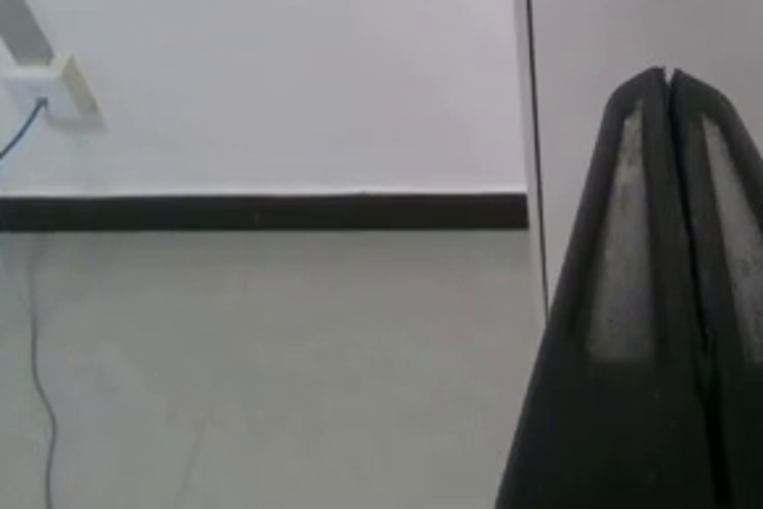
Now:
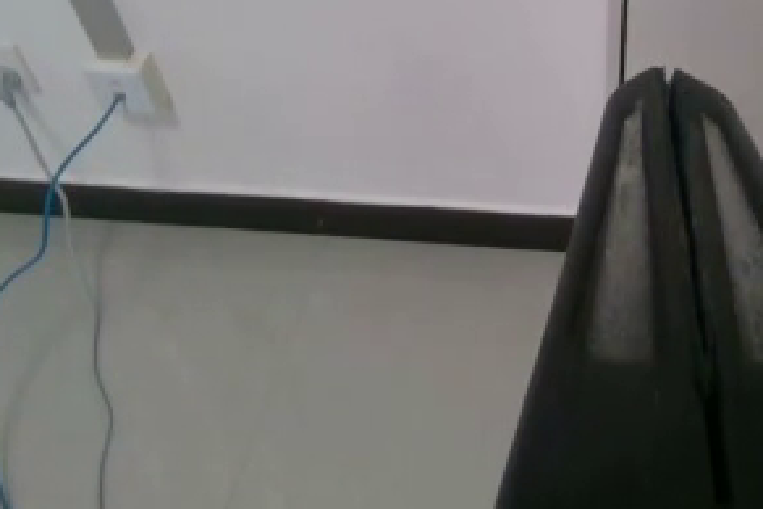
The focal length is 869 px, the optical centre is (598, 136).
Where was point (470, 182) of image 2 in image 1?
[402, 165]
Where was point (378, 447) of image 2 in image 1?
[328, 429]
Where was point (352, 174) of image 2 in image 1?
[284, 166]
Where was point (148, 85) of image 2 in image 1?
[71, 89]
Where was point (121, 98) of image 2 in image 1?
[44, 104]
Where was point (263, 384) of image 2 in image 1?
[208, 378]
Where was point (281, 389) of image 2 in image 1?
[227, 382]
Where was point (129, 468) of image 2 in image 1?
[77, 472]
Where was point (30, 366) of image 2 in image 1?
out of view
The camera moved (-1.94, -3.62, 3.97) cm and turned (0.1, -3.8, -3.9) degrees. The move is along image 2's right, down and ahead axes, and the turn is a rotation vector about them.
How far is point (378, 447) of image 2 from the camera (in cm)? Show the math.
Same point in image 1: (328, 429)
Lens distortion: small
Corrected for the turn = (328, 429) rotated by (-0.1, 3.8, 3.9) degrees = (371, 408)
Disparity in y = 408 - 447 = -39 px
Pixels from centre = 408 - 136 = 272 px
Depth = (focal length * move down - pixels from centre * move ahead) / disparity = (869 * (-3.62) - 272 * 3.97) / (-39) = (-3145.78 - 1079.84) / (-39) = -4225.62 / (-39) = 108.3 cm
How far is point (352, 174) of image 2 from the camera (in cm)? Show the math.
Same point in image 1: (284, 166)
Lens distortion: small
Corrected for the turn = (284, 166) rotated by (-0.1, 3.8, 3.9) degrees = (346, 148)
Disparity in y = 148 - 174 = -26 px
Pixels from centre = 148 - 136 = 12 px
Depth = (focal length * move down - pixels from centre * move ahead) / disparity = (869 * (-3.62) - 12 * 3.97) / (-26) = (-3145.78 - 47.64) / (-26) = -3193.42 / (-26) = 122.8 cm
